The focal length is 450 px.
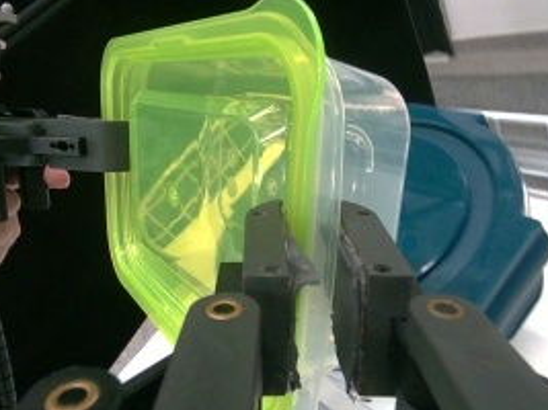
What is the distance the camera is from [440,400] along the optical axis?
56mm

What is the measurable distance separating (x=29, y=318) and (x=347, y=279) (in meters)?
1.216

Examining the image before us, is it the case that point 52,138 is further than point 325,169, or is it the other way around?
point 52,138

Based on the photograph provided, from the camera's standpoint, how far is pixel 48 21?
37.02 inches

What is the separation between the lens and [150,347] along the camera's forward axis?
0.615 meters

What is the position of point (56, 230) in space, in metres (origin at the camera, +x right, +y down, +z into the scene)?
(-0.528, 0.063, 1.075)

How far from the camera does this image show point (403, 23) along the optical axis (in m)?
1.150

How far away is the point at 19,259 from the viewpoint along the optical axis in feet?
3.429

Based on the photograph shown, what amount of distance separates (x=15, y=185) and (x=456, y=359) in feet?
0.850

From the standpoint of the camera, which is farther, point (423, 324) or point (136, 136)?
point (136, 136)

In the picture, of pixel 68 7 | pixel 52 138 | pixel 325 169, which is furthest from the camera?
pixel 68 7

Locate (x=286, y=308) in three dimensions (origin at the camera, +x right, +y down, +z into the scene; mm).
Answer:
(2, 17, 74)

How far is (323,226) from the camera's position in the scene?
9.9 cm

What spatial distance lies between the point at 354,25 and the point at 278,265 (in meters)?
1.270

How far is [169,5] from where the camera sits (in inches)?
43.39

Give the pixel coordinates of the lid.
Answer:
(216, 142)

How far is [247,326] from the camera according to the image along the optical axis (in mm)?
64

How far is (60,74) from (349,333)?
108.3 centimetres
